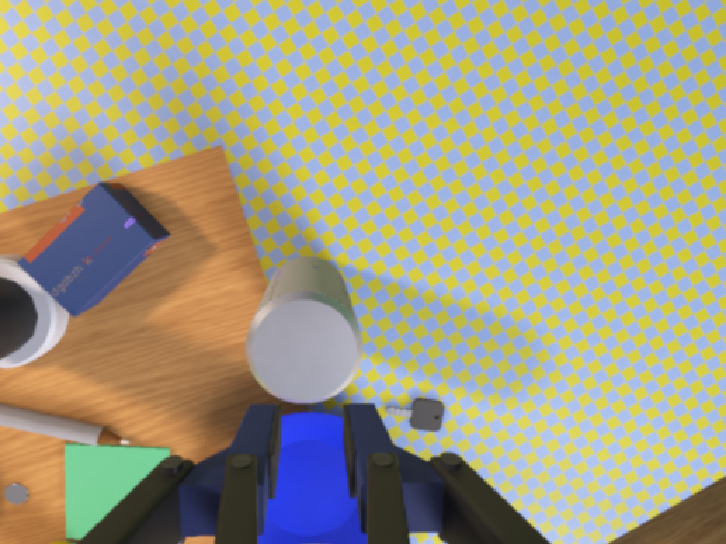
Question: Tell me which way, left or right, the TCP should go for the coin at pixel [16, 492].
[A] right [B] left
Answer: [B] left

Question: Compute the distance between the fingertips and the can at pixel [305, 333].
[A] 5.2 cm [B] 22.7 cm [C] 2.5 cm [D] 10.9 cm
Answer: [D] 10.9 cm

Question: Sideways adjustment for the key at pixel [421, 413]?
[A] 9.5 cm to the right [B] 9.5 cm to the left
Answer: [A] 9.5 cm to the right

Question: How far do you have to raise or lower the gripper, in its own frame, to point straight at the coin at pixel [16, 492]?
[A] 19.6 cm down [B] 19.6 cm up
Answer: [A] 19.6 cm down

